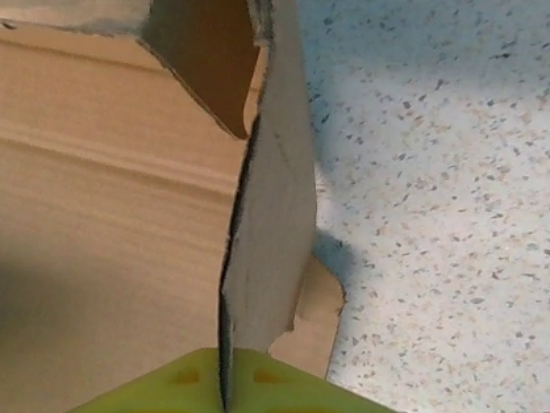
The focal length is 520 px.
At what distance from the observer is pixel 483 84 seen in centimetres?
22.2

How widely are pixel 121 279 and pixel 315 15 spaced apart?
0.508 feet

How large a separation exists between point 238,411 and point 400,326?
17.5 cm

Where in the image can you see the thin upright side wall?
[274, 221]

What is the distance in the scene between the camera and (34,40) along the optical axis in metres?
0.250

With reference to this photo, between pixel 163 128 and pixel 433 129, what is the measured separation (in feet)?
0.400

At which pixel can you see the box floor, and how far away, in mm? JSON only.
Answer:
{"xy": [20, 262], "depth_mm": 258}

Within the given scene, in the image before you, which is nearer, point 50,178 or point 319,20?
point 319,20

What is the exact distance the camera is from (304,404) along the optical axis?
0.072 metres

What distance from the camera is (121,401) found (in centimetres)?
7.0

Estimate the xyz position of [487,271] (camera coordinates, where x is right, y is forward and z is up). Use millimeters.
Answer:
(88, 226, -27)

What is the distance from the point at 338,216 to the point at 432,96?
0.065m

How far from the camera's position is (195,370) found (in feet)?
0.268

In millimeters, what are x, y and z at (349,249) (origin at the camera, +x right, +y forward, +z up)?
(32, 233, -19)

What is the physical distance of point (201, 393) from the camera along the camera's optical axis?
0.241 feet

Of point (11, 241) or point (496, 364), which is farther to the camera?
point (11, 241)

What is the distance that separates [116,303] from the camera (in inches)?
9.88

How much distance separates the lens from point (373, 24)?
22.7cm
